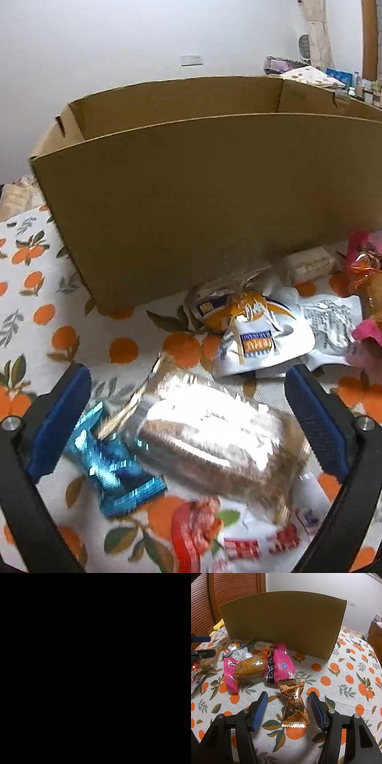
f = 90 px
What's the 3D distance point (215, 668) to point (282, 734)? roughly 0.185 m
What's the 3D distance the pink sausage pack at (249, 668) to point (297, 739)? roughly 0.112 m
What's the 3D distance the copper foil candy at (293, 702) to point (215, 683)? roughly 0.153 m
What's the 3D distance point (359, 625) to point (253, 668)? roughly 2.272 m
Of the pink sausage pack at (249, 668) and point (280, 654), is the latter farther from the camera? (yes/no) yes
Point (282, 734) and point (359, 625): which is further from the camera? point (359, 625)
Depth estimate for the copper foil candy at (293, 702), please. roughly 0.106 m
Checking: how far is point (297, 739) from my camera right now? roughly 0.083 m
